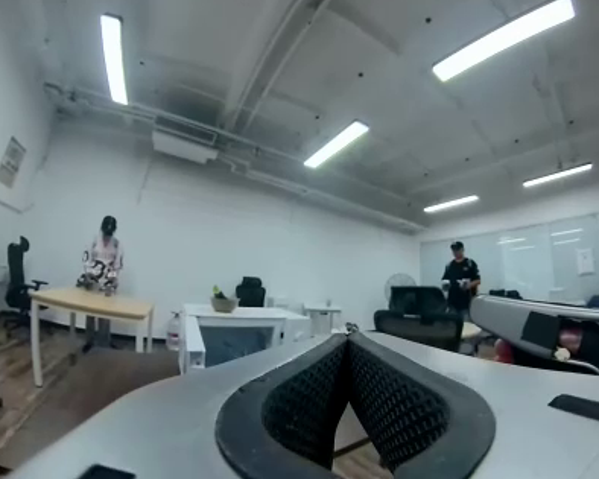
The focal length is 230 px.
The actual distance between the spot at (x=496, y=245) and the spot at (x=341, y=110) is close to 4.61 meters.
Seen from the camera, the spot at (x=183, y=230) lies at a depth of 3.76 meters.
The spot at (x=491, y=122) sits 2.75 meters from the camera.
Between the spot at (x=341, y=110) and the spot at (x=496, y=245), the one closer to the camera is the spot at (x=341, y=110).
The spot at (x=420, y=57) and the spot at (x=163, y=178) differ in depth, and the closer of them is the spot at (x=420, y=57).
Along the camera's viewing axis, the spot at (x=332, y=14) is 1.68 meters out.
